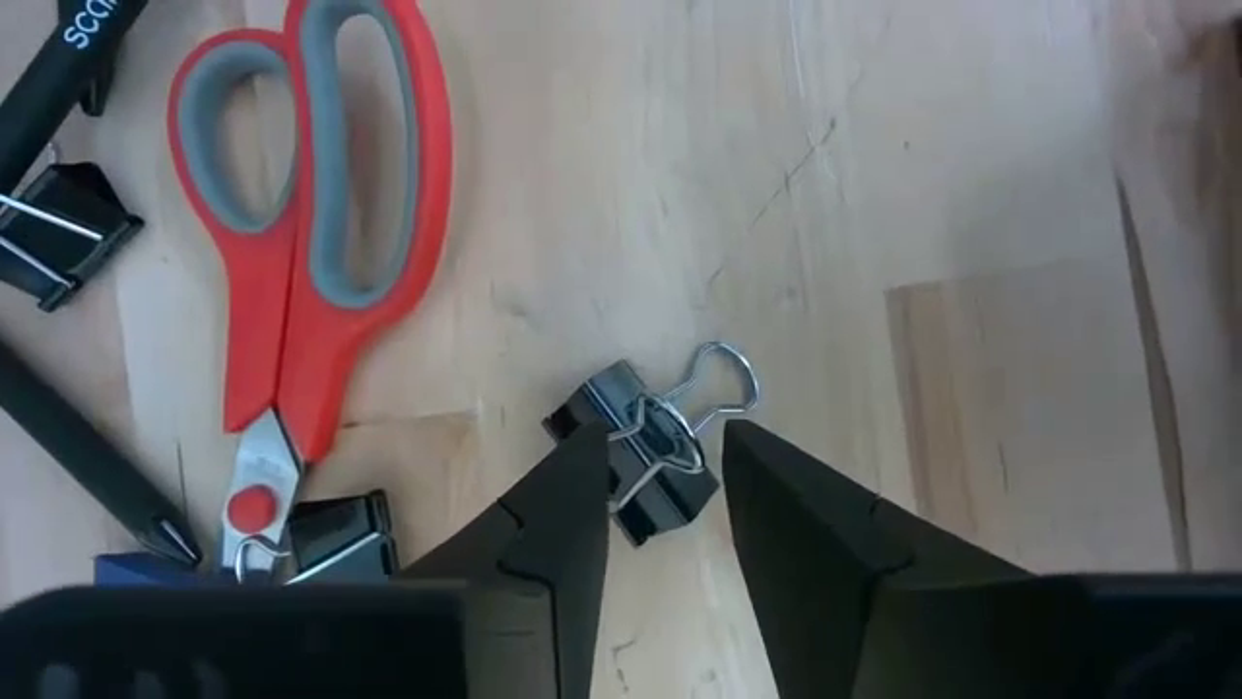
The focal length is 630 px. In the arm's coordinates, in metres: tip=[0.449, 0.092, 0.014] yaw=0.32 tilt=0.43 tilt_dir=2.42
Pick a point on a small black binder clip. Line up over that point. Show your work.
Small black binder clip: pixel (651, 451)
Spot straight below the gripper: (691, 440)
Offset right in the picture ≈ -0.007 m
Offset up in the picture ≈ -0.002 m
Picture right, in the arm's axes = (cos(yaw), sin(yaw)) = (cos(0.32), sin(0.32)) = (0.949, 0.315)
Picture up, in the arm's axes = (-sin(yaw), cos(yaw)) = (-0.315, 0.949)
Move = offset right × picture right + offset up × picture up = -0.007 × (0.949, 0.315) + (-0.002) × (-0.315, 0.949) = (-0.006, -0.004) m
Goal = tip + move = (0.449, 0.092) + (-0.006, -0.004) = (0.443, 0.088) m
Length of the move = √((-0.006)² + (-0.004)²) = 0.007 m
Lined up before moving (within 0.02 m)? 0.007 < 0.02, so yes
